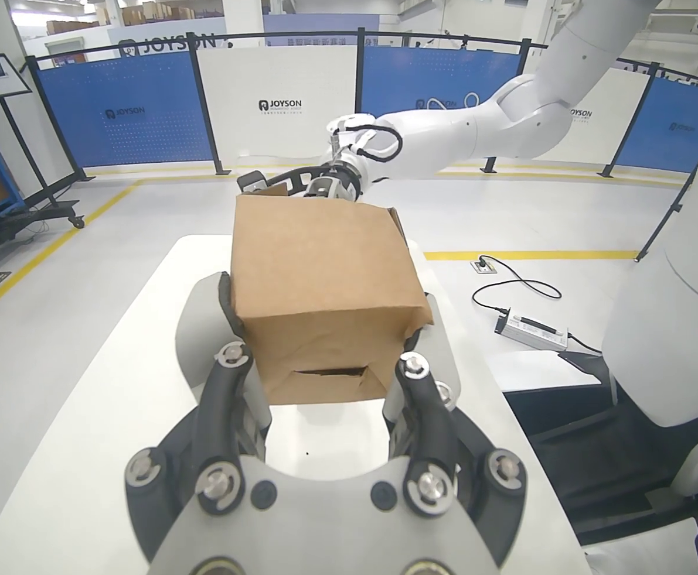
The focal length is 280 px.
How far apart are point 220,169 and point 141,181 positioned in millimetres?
801

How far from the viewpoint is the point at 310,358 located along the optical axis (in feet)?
0.375

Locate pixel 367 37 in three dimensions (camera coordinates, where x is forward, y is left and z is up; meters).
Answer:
(2.365, -0.164, 2.126)

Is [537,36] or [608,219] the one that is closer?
[608,219]

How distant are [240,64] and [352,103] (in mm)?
1017

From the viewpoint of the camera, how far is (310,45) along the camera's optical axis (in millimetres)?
2320

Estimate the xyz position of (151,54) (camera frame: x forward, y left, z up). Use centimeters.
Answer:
(216.8, 166.3, 199.0)

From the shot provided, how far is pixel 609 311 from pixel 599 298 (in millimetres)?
97

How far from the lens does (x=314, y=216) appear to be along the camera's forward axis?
0.138 metres

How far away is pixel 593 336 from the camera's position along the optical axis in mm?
1317

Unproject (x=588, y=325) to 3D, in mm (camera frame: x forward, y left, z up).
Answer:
(1373, -1151, -181)

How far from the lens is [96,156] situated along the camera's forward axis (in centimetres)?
259.3

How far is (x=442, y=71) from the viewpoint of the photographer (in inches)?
98.59

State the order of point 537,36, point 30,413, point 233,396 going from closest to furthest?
point 233,396 < point 30,413 < point 537,36

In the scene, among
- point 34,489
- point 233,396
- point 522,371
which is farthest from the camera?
point 522,371

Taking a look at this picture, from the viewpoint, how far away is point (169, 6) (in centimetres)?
330.5

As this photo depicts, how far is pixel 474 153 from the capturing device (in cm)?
43.7

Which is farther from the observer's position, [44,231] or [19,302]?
[44,231]

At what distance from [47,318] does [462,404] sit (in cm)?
184.2

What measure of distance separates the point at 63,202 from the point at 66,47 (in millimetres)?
2194

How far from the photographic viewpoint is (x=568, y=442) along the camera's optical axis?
63.0cm

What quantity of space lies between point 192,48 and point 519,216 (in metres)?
3.003

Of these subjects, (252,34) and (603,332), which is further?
(252,34)
